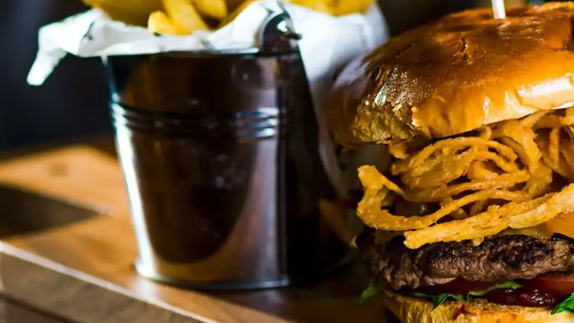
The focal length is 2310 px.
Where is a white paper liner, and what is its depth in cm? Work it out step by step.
Position in the image: (238, 34)
Edges: (39, 37), (388, 37)
Size in pixels = 388 - 39 = 349 px
Physical size ≈ 11.6 cm
Depth = focal length × physical size / size in pixels = 2310 × 11.6 / 349 = 76.8 cm
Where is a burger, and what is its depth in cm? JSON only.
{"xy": [529, 180], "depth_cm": 71.6}
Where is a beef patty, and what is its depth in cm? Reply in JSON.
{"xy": [493, 260], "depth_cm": 70.6}
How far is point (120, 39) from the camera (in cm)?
76.8
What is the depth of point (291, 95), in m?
0.77
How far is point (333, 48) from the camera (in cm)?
77.4
